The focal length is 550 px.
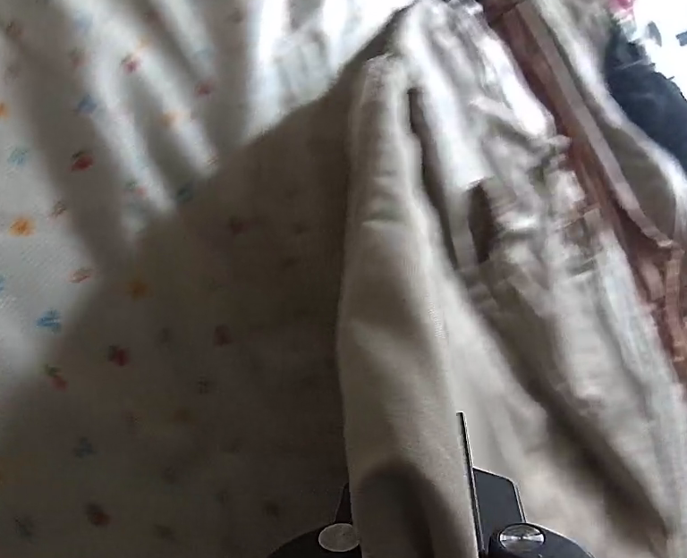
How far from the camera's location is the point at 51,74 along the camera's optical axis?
0.599 feet

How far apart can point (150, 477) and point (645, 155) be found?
122.0 cm

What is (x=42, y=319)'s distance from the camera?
0.157 m

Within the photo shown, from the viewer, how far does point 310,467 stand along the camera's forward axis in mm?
219

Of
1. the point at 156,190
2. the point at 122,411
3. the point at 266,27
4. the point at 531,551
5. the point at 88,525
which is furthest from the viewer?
the point at 266,27

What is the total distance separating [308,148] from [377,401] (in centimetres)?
21.8

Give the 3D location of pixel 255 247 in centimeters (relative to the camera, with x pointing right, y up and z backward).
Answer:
(-3.9, 1.4, -24.2)

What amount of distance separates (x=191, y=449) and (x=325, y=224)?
138 millimetres

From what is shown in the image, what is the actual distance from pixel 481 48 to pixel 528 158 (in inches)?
6.85

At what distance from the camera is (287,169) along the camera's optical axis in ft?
0.898

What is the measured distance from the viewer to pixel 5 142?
0.162 metres

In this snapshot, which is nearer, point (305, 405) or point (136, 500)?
point (136, 500)

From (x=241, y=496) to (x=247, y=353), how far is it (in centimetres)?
5.7

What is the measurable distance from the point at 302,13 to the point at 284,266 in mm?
203

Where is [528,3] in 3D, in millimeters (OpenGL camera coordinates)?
(321, 508, -874)

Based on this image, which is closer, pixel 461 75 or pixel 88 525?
pixel 88 525

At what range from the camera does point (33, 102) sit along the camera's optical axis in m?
0.174

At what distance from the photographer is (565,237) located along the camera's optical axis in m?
0.673

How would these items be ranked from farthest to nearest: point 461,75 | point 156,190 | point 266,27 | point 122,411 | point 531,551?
point 461,75 → point 266,27 → point 156,190 → point 122,411 → point 531,551

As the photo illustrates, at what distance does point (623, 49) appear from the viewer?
1.329m

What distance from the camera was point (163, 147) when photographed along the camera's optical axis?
0.217 meters

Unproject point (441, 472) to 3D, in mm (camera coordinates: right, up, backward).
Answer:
(15, -31, -84)

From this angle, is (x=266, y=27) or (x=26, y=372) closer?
(x=26, y=372)
